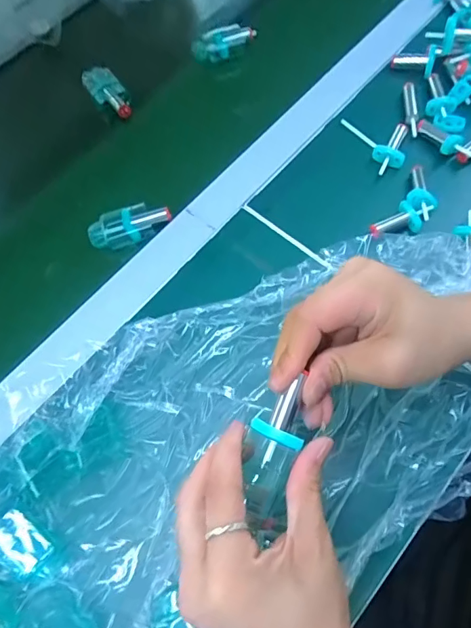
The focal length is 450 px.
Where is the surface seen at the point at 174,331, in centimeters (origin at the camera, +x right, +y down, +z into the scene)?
(-4.9, 1.7, 38.7)

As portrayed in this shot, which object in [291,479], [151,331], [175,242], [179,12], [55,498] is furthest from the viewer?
[179,12]

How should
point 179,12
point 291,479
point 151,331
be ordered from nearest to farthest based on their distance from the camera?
point 291,479, point 151,331, point 179,12

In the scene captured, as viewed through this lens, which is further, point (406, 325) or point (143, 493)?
point (143, 493)

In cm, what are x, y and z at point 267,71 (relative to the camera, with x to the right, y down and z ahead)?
(6.7, -46.5, 92.3)

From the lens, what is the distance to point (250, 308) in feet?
1.216

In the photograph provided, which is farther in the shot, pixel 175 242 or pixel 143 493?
pixel 175 242

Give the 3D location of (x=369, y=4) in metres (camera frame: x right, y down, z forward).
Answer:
(0.234, -0.527, 0.808)

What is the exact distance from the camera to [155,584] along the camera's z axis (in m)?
0.320

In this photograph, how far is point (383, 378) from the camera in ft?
0.825

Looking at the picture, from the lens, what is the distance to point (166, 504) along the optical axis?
331mm

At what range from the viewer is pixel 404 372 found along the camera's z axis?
25.0 centimetres

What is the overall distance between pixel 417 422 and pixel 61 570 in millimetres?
283

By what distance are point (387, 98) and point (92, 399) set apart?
1.437 feet

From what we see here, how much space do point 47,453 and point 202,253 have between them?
0.701ft

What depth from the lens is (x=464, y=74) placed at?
47.0cm

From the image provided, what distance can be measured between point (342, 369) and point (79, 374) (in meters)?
0.236

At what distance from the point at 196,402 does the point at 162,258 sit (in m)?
0.153

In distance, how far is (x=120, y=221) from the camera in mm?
456

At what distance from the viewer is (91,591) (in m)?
0.315

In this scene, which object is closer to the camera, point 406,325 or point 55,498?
point 406,325

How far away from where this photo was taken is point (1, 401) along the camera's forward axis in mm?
389

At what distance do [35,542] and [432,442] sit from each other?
0.305 meters
